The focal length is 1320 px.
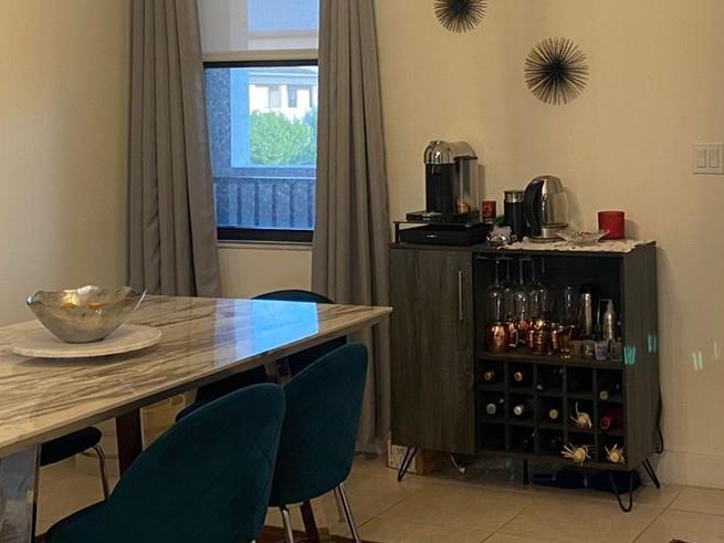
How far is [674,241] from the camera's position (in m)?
4.87

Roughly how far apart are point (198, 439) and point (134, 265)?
2.82 m

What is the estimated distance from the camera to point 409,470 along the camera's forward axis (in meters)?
5.29

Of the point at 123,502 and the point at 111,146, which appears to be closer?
the point at 123,502

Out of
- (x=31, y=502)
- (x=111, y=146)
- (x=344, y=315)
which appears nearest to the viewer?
(x=31, y=502)

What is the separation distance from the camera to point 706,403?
4881 millimetres

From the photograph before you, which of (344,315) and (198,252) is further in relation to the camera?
(198,252)

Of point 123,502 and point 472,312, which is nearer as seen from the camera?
point 123,502

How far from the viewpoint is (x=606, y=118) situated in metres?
4.95

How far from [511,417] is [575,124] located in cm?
113

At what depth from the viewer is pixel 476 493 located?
498cm

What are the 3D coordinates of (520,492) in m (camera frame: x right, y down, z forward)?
(0.59, 0.81, 4.97)

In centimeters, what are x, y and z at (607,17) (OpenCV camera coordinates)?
(93, -96, 490)

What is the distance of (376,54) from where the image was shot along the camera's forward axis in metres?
5.31

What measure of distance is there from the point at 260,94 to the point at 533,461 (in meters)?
1.97

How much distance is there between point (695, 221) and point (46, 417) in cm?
272

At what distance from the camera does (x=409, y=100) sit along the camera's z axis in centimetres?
534

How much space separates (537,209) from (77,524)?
238 cm

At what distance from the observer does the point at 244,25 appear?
18.7 ft

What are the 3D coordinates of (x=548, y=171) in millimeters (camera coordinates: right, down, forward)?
(726, -386, 5094)

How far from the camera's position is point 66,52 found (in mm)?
5475

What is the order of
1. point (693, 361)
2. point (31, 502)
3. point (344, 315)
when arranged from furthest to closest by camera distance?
point (693, 361) → point (344, 315) → point (31, 502)

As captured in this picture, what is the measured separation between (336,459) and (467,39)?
7.00ft
